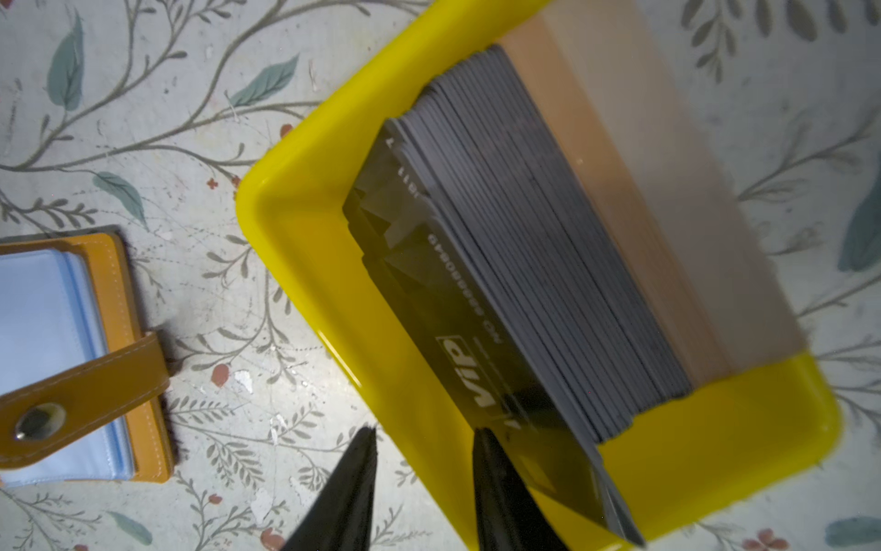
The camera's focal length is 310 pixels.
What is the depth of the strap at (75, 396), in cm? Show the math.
Physical size ≈ 2.1 cm
Edges: (65, 371), (90, 431)
Size in the image = √((90 - 65)² + (431 - 371)²) = 65 px
Distance from the camera = focal length × physical size / size in the image = 310 × 2.1 / 65 = 10.0 cm
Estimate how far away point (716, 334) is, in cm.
6.9
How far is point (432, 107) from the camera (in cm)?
6.6
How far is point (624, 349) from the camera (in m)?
0.070
